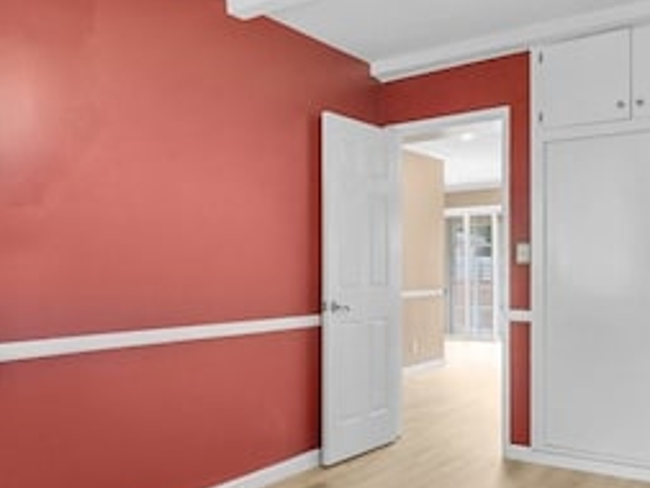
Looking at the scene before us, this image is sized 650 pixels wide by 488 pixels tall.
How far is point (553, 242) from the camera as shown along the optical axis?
407 centimetres

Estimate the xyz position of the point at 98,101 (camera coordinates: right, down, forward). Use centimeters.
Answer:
(-94, -59, 294)

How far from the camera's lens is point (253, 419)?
12.0ft

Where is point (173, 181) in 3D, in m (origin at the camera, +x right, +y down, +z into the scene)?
(-0.71, -0.29, 3.27)

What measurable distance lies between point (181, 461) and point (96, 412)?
0.55 m

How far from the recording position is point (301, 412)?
397 centimetres

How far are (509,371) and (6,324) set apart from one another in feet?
9.40

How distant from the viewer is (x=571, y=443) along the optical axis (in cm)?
393

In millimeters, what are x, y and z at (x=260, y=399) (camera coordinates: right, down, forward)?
(-345, 848, 3706)

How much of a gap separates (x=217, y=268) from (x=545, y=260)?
193 cm

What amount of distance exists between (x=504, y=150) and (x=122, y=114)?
7.67ft

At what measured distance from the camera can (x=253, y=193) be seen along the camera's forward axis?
3737 mm

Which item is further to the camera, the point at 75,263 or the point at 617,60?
the point at 617,60

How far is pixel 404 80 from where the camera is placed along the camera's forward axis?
4689 millimetres

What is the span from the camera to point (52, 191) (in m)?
2.74

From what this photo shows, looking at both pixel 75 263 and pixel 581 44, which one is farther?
pixel 581 44

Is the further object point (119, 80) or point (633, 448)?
point (633, 448)

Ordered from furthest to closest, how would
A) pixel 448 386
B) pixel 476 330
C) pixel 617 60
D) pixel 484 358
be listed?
pixel 476 330, pixel 484 358, pixel 448 386, pixel 617 60

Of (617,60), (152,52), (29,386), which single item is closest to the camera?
(29,386)

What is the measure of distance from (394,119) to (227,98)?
1490mm

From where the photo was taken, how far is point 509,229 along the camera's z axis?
13.9 ft

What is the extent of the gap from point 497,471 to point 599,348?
2.98 feet

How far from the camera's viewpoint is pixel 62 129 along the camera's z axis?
2.79 metres
